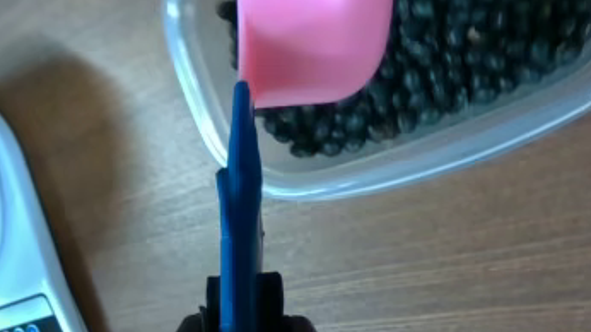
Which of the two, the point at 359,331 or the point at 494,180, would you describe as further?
the point at 359,331

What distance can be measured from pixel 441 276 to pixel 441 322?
0.073 ft

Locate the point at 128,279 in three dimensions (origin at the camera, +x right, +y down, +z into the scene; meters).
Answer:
(-0.103, 0.070, 0.339)

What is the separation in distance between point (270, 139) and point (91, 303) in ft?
0.634

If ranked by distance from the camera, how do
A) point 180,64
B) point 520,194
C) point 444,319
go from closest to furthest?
1. point 180,64
2. point 520,194
3. point 444,319

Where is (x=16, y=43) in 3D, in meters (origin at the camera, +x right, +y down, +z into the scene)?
(-0.184, -0.081, 0.348)

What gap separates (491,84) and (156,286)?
22.3 centimetres

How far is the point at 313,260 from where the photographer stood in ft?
0.950

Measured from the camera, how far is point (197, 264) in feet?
1.041

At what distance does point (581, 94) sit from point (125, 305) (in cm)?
28.0

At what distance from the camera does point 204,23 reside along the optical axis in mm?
225

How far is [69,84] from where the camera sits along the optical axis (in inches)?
13.20

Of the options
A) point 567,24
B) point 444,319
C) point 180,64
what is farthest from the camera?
point 444,319

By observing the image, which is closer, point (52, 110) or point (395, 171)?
point (395, 171)

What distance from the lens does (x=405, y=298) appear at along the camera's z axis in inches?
10.78

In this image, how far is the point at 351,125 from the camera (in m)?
0.232

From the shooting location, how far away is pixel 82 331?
1.132 ft

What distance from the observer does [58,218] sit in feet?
1.162

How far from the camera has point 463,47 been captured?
0.216 metres

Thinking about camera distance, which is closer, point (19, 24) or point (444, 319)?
point (444, 319)

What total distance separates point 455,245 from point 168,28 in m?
0.160

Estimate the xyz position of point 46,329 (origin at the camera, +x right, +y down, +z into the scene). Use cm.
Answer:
(-15.8, 10.4, 34.4)

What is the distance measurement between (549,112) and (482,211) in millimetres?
88
